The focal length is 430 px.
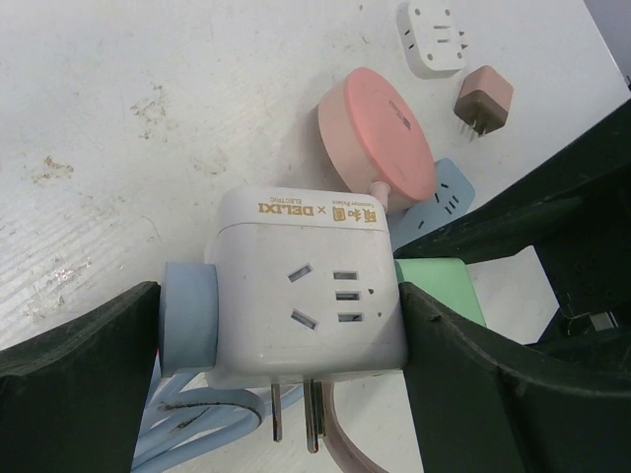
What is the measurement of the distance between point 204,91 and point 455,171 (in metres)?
0.221

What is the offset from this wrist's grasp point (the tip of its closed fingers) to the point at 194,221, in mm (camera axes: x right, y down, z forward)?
(-64, -28, 119)

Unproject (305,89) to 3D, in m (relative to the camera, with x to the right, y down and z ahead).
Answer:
(-0.008, -0.110, 0.321)

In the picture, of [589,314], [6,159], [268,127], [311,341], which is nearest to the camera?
[311,341]

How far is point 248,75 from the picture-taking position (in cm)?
30.0

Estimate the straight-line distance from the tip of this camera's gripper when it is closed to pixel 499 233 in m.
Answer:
0.093

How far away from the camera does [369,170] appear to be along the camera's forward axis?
275mm

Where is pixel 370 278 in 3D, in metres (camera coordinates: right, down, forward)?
(0.016, 0.013, 0.130)

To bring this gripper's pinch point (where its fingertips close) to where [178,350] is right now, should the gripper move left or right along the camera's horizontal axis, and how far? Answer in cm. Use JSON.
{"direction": "left", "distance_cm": 2.5}

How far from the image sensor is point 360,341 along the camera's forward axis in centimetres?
12.2

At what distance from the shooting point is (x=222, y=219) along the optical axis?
126mm

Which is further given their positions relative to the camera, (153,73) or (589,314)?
(153,73)

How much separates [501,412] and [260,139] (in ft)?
0.838

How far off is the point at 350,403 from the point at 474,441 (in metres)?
0.235

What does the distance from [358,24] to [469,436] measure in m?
0.345

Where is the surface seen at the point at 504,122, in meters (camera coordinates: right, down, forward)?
(0.165, -0.100, 0.383)

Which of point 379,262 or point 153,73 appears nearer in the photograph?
point 379,262

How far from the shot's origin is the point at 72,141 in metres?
0.240

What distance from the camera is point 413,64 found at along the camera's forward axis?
37.1cm

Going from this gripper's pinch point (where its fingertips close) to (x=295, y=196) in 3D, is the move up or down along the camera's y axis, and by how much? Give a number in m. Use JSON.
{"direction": "up", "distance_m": 0.031}

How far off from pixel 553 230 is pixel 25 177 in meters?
0.268

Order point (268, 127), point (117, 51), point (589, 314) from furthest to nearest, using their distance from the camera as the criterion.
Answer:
point (268, 127)
point (117, 51)
point (589, 314)

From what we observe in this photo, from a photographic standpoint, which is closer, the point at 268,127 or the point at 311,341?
the point at 311,341

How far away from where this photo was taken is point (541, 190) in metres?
0.165

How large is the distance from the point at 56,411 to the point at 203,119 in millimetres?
230

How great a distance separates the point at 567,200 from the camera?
164mm

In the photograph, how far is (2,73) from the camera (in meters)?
0.227
